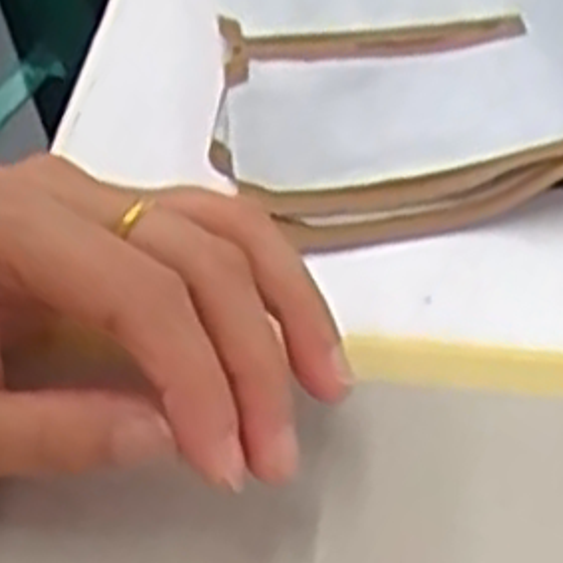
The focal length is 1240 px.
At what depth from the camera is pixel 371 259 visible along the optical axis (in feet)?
1.14

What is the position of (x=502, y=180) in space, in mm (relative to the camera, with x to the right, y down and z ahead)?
(62, -29, 348)

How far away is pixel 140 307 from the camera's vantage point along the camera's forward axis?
0.852ft

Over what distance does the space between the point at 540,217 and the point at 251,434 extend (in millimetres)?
126

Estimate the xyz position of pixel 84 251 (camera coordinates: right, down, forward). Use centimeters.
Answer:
(-4.0, -0.6, 26.5)

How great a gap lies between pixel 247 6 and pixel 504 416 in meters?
0.18

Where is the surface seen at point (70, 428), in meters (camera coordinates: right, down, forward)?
(-0.044, 0.031, 0.266)

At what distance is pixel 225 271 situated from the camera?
27.2 centimetres

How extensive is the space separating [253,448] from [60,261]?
55 mm

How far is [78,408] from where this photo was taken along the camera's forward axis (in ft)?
0.87

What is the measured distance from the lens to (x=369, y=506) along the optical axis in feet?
0.97

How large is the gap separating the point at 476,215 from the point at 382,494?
92 millimetres

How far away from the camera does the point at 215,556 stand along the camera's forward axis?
28.2 cm

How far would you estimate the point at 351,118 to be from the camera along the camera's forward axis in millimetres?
377

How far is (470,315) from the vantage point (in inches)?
14.18

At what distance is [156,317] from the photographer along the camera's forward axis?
10.20 inches

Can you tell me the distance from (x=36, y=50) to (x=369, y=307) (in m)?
1.15
